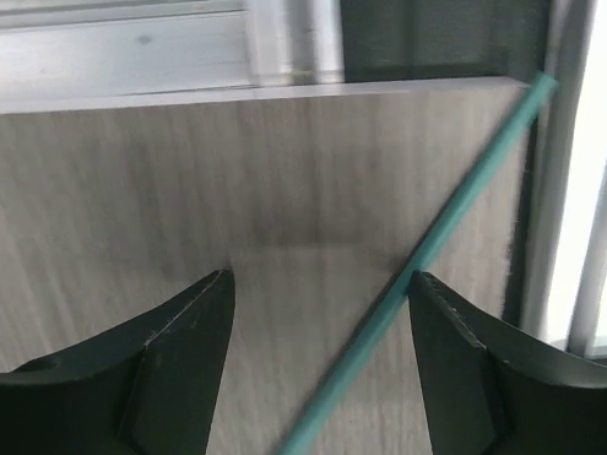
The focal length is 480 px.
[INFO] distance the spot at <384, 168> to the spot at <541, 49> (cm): 6.1
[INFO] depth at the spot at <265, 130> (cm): 13.2
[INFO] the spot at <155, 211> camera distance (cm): 14.1
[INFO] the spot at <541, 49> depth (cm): 14.0
